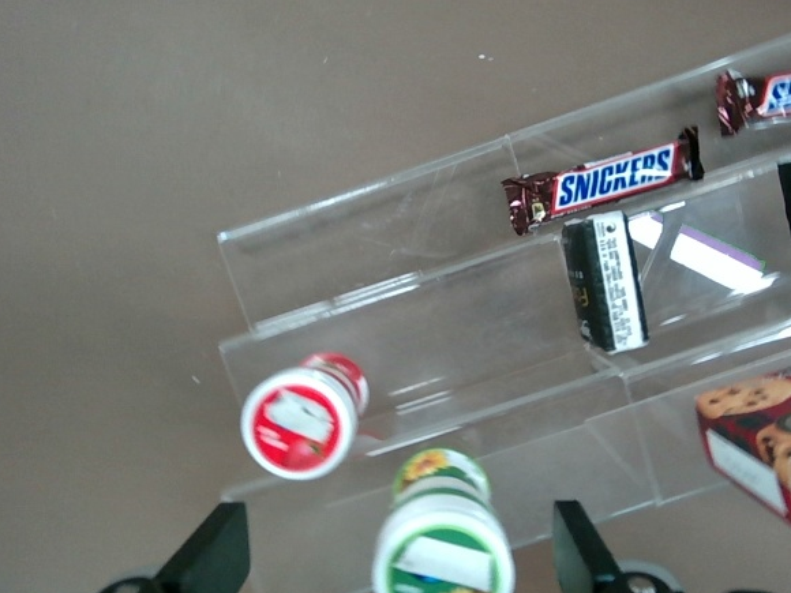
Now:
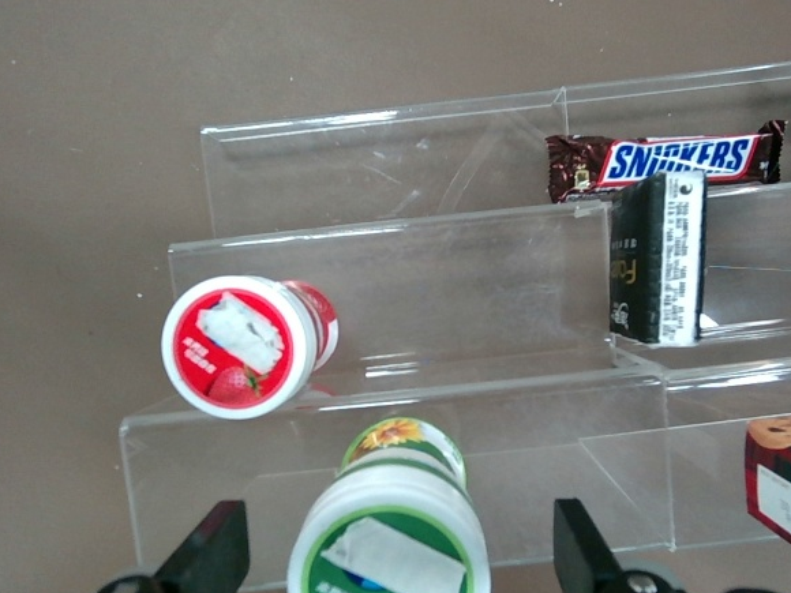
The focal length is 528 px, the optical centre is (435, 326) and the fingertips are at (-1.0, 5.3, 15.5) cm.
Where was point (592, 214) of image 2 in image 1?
[549, 247]
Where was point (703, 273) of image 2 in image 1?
[638, 288]
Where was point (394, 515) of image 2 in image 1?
[437, 531]
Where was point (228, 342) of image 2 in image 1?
[291, 425]
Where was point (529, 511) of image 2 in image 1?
[543, 499]
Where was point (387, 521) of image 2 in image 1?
[433, 536]
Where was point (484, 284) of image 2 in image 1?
[475, 321]
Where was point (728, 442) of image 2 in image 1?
[687, 413]
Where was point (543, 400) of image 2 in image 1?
[534, 413]
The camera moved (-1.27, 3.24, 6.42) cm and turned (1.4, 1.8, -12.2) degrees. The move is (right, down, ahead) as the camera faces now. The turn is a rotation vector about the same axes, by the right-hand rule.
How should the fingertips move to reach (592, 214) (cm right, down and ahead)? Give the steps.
Same point in image 1: (549, 247)
Lens distortion: small
Corrected for the turn = (549, 247) rotated by (-1.4, -1.8, 12.2) degrees = (544, 284)
Disparity in y = 284 - 214 = 70 px
Pixels from centre = 284 - 326 = -42 px
Depth = (focal length * move down - pixels from centre * move ahead) / disparity = (528 * 3.24 - (-42) * 6.42) / 70 = (1710.72 - (-269.64)) / 70 = 1980.36 / 70 = 28.3 cm
Right of the camera = (x - centre x) * depth / focal length = (592 - 435) * 28.3 / 528 = 8.4 cm
Down from the camera = (y - centre y) * depth / focal length = (214 - 326) * 28.3 / 528 = -6.0 cm
From the fingertips = (right, down, depth) - fingertips = (8.4, -6.0, 28.3) - (-1.0, 5.3, 15.5) = (9.4, -11.3, 12.8) cm
Would the fingertips close on that exact spot? no
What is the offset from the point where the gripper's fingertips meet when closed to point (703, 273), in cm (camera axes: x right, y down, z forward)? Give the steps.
Same point in image 1: (638, 288)
Lens distortion: small
Corrected for the turn = (638, 288) rotated by (-1.4, -1.8, 12.2) degrees = (621, 343)
Disparity in x = 621 - 703 = -82 px
Pixels from centre = 621 - 435 = 186 px
Depth = (focal length * move right - pixels from centre * move ahead) / disparity = (528 * (-1.27) - 186 * 6.42) / (-82) = (-670.56 - 1194.12) / (-82) = -1864.68 / (-82) = 22.7 cm
Right of the camera = (x - centre x) * depth / focal length = (703 - 435) * 22.7 / 528 = 11.5 cm
Down from the camera = (y - centre y) * depth / focal length = (273 - 326) * 22.7 / 528 = -2.3 cm
From the fingertips = (right, down, depth) - fingertips = (11.5, -2.3, 22.7) - (-1.0, 5.3, 15.5) = (12.5, -7.6, 7.2) cm
Would the fingertips close on that exact spot? no
